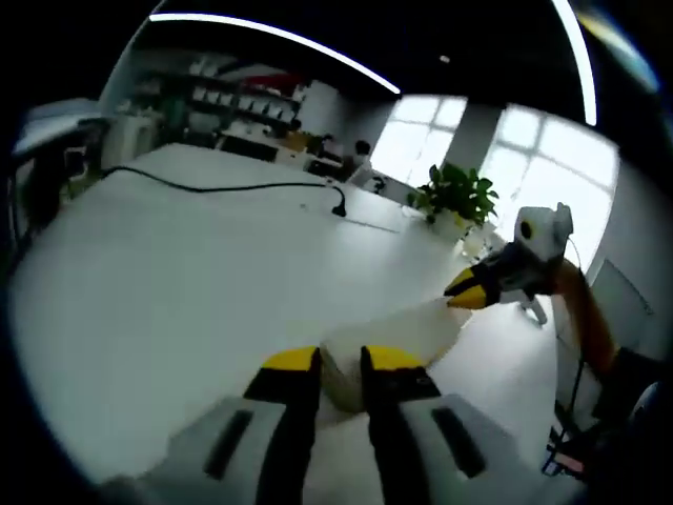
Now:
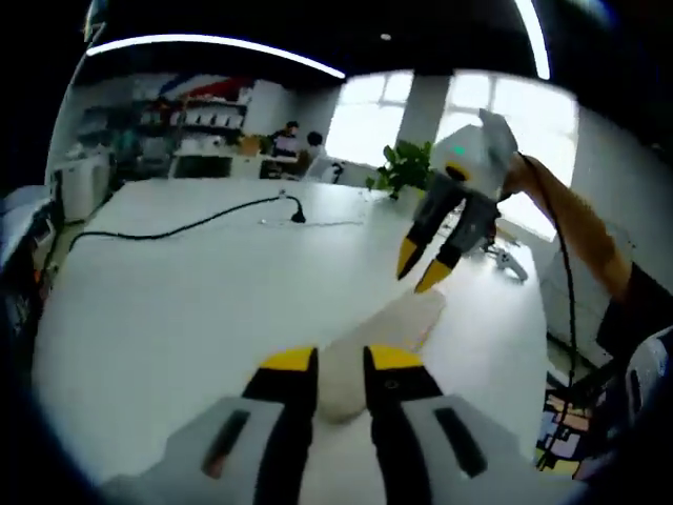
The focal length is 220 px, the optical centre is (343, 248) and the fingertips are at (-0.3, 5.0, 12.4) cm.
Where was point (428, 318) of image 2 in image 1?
[445, 336]
